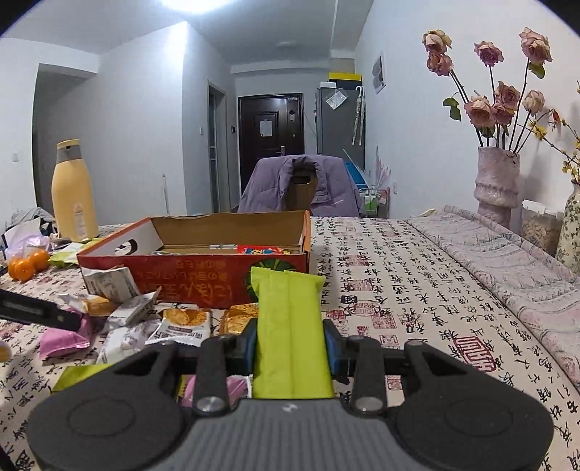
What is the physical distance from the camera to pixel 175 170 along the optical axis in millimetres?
2653

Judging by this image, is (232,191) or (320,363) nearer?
(320,363)

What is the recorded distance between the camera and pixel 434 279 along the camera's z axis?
36.9cm

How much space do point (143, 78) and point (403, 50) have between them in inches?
107.99

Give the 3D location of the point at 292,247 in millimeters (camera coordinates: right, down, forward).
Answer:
(3, -27, 510)

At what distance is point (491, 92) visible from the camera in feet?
1.920

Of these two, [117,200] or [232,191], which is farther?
[232,191]

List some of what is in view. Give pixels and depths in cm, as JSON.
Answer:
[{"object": "mottled vase", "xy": [494, 184], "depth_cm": 51.2}, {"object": "purple jacket", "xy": [266, 186], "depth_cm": 127.7}, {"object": "smooth lime-green snack packet", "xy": [290, 326], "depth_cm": 11.9}, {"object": "red box", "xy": [203, 275], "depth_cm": 29.3}]

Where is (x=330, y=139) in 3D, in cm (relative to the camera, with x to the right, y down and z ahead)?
(46.8, -142.7, 290.7)

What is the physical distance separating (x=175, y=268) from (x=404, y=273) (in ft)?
1.069

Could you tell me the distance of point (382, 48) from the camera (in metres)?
1.644

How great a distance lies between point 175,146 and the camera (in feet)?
8.399

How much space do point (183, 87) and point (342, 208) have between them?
2.470 m

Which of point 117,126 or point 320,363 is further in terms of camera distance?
point 117,126

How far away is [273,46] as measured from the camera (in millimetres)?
3142

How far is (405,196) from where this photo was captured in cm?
165.9

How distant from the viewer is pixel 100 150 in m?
2.542

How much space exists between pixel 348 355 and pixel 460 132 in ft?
3.869
